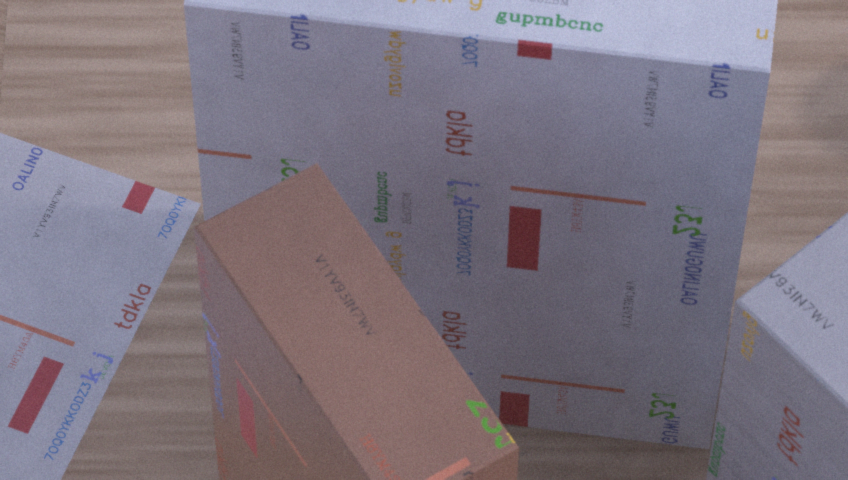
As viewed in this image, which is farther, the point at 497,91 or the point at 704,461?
the point at 704,461

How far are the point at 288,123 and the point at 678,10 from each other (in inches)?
4.52

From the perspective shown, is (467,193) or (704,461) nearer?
(467,193)

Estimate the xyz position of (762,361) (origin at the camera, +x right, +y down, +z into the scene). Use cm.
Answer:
(8.4, 3.0, 88.1)

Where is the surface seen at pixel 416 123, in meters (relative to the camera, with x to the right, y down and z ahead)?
(-0.002, -0.031, 0.953)

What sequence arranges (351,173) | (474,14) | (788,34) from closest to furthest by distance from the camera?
1. (474,14)
2. (351,173)
3. (788,34)

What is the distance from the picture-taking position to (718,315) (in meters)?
1.02

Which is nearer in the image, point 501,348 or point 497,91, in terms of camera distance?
point 497,91

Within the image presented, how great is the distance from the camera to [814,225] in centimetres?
113.4

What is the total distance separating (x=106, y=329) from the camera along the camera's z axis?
1113mm

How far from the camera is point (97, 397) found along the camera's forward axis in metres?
1.10

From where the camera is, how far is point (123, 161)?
1.15 metres

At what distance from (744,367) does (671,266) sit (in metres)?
0.11

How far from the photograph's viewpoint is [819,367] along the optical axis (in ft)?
2.83

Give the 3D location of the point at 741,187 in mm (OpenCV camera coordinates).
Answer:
(86, -14, 959)

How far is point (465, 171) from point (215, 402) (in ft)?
0.31

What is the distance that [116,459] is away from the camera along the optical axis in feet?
3.58

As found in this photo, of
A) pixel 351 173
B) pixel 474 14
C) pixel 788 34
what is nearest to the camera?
pixel 474 14

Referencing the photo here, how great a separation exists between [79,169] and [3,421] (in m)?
0.09

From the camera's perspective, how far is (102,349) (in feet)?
3.64

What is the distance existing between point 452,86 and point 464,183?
1.90 inches

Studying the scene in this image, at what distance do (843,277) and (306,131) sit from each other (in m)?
0.17

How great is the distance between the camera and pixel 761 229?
113.3 cm
